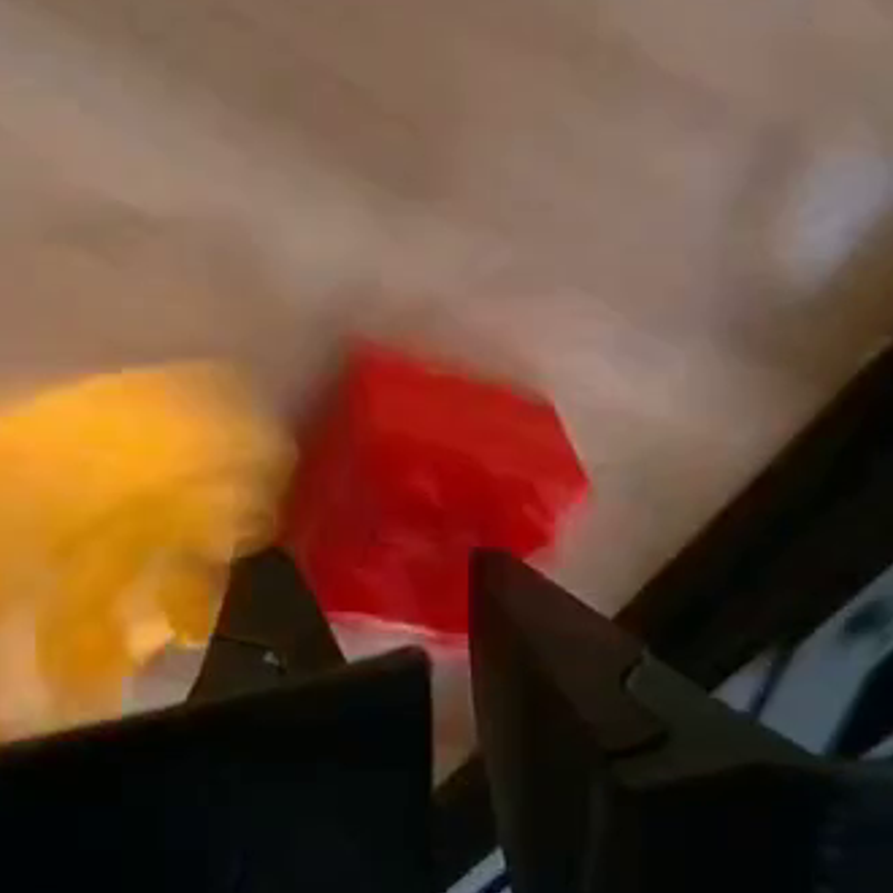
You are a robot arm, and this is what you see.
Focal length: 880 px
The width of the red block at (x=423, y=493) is 3.7 centimetres.
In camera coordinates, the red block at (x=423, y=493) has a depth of 11.3 centimetres.
